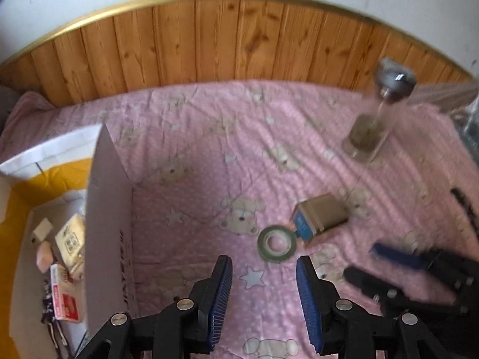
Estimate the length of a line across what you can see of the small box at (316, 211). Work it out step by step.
Real span ≈ 4.3 cm
Endpoints: (309, 198), (326, 230)
Span in the image = √((326 - 309)² + (230 - 198)²) = 36 px
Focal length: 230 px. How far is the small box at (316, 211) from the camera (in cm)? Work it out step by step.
Distance = focal length × real span / span in the image = 230 × 4.3 / 36 = 27.5 cm
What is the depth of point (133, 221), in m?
0.267
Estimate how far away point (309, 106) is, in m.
0.452
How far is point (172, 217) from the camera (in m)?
0.279
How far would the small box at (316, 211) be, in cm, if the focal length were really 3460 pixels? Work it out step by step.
Distance = focal length × real span / span in the image = 3460 × 4.3 / 36 = 413.3 cm
